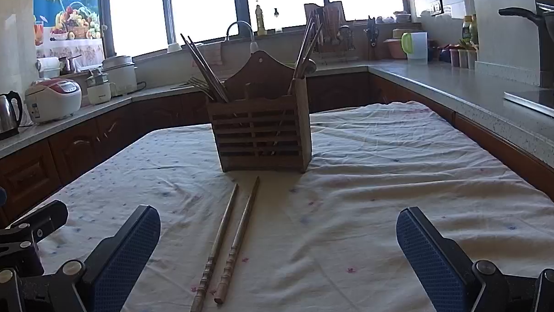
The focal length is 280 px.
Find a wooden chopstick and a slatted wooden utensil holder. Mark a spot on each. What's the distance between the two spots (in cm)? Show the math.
Wooden chopstick: at (229, 269), depth: about 22.6 cm
Slatted wooden utensil holder: at (260, 130), depth: about 41.9 cm
Offset across the image: about 12.1 cm
Depth offset = 41.9 - 22.6 = 19.3 cm
Distance = sqrt(offset across the image^2 + depth offset^2) = sqrt(12.1^2 + 19.3^2) = 22.8 cm
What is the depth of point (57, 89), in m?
1.088
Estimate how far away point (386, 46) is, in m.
1.744
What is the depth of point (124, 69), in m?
1.861
